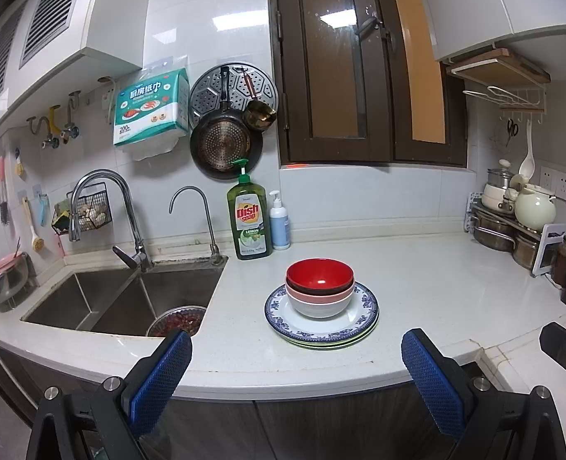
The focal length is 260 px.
What's the range from the camera to the white table at (444, 283)? Answer: 517 millimetres
Compute the norm of the vector from the small white pump bottle at (279, 223) to the white table at (444, 283). Answer: 493 millimetres
Let me know the depth of the white bowl at (320, 308). Answer: 404 millimetres
What is the depth value of the sink at (134, 295)? Answer: 713 millimetres
